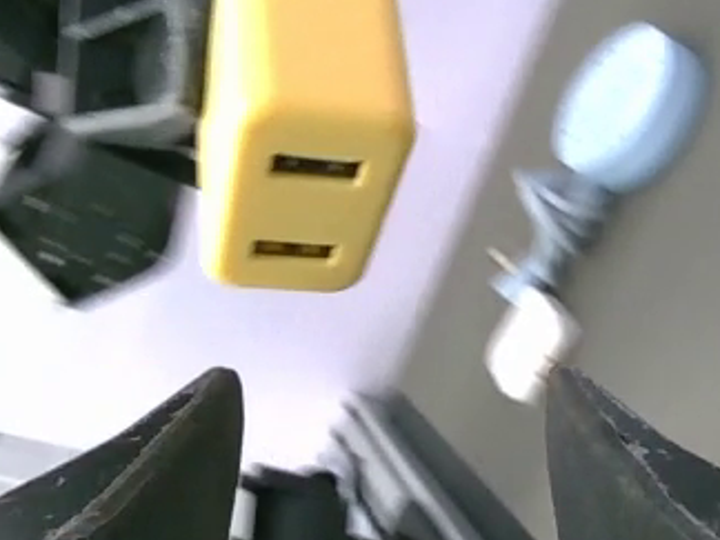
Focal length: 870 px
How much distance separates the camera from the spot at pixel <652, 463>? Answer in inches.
It's roughly 3.9 in from the lens.

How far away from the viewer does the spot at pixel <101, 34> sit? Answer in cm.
Roughly 20.2 cm from the viewpoint.

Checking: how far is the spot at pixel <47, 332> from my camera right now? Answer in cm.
79.0 cm from the camera.

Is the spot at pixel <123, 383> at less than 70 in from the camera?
Yes.

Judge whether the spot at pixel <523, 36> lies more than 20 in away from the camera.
Yes.

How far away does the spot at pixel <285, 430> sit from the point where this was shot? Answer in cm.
Around 85.9 cm.

